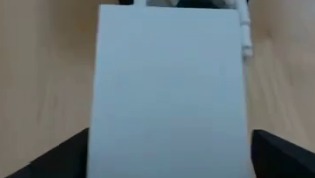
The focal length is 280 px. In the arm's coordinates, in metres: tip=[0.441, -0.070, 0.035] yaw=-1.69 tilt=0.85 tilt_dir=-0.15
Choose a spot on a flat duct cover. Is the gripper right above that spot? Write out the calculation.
Flat duct cover: at (168, 118)
Spot straight below the gripper: (173, 141)
Offset right in the picture ~ -0.005 m
Offset up in the picture ~ -0.003 m
Picture right, in the arm's axes = (cos(yaw), sin(yaw)) = (cos(-1.69), sin(-1.69)) = (-0.119, -0.993)
Picture up, in the arm's axes = (-sin(yaw), cos(yaw)) = (0.993, -0.119)
Move = offset right * picture right + offset up * picture up = -0.005 * (-0.119, -0.993) + (-0.003) * (0.993, -0.119) = (-0.002, 0.005) m
Goal = tip + move = (0.441, -0.070) + (-0.002, 0.005) = (0.439, -0.065) m
Distance to move = sqrt((-0.002)**2 + 0.005**2) = 0.005 m
Lined up (within 0.02 m)? 0.005 < 0.02, so yes
